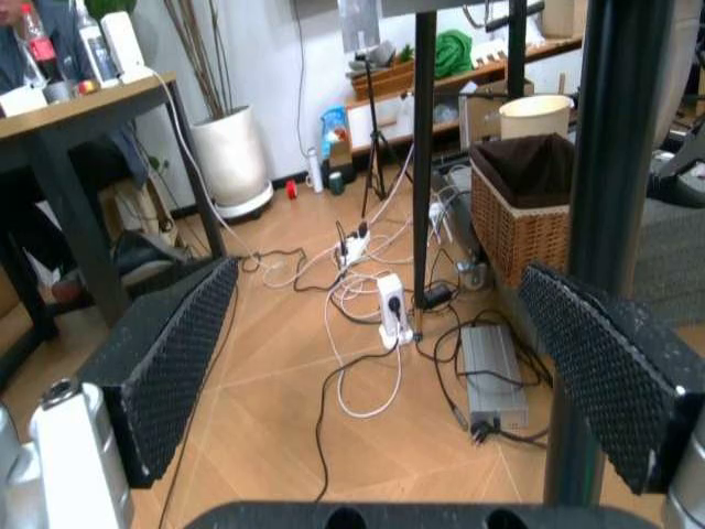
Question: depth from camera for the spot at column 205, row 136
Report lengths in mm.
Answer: 2047

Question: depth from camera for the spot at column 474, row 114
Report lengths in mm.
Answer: 2006

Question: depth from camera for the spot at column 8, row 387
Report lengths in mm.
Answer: 1458

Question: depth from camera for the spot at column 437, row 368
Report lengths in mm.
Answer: 1046

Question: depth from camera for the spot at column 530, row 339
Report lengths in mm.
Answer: 1018

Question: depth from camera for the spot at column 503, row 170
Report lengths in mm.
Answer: 1263

